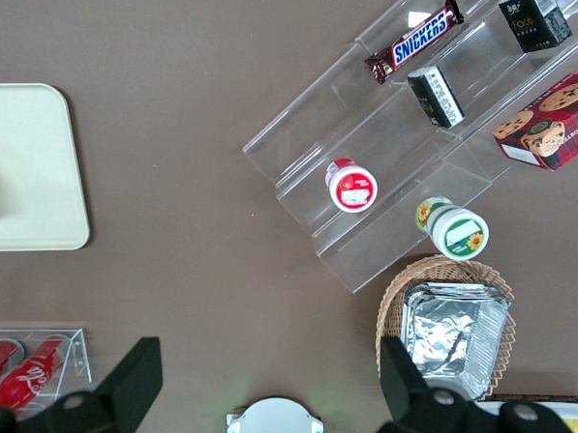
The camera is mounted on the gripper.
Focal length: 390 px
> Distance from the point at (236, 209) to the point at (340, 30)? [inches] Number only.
12.2
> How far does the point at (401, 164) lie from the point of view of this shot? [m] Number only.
0.603
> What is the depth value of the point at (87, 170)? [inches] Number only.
23.7
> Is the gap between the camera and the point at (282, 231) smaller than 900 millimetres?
Yes.
